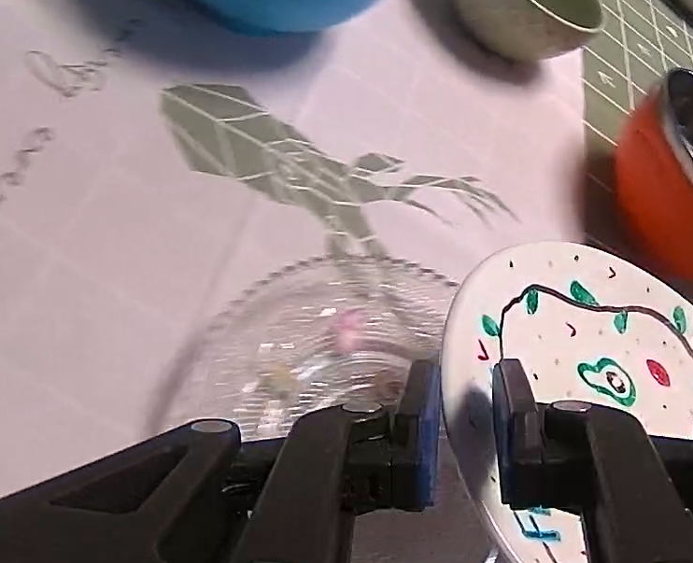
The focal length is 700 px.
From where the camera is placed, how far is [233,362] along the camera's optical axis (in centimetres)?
21.3

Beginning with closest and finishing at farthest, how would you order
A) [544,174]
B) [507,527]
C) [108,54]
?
[507,527], [108,54], [544,174]

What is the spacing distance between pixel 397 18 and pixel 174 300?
21.5 centimetres

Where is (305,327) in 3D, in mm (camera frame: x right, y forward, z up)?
(-14, 232, -15)

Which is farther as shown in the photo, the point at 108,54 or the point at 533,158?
the point at 533,158

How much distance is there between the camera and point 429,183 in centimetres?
29.8

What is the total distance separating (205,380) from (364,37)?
19.9 centimetres

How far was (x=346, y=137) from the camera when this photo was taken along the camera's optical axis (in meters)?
0.287

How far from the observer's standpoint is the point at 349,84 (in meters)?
0.305

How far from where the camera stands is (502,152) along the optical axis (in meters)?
0.336

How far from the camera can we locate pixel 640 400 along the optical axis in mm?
187

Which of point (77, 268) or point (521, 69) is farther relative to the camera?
point (521, 69)

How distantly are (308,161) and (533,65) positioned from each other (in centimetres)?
20.2

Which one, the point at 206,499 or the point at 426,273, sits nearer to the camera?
the point at 206,499

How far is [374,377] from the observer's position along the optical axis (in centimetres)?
23.5

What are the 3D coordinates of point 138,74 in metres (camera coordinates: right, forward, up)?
(-0.081, 0.247, 0.075)

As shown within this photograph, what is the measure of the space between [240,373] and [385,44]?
0.196m

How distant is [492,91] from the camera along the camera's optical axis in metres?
0.362

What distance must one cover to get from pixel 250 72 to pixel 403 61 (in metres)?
0.092

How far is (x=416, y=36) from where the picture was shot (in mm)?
351

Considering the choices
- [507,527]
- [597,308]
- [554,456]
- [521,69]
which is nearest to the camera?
[554,456]

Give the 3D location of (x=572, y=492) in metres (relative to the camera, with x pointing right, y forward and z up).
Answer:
(0.034, 0.101, -0.034)

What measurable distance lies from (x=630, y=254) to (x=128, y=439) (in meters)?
0.275
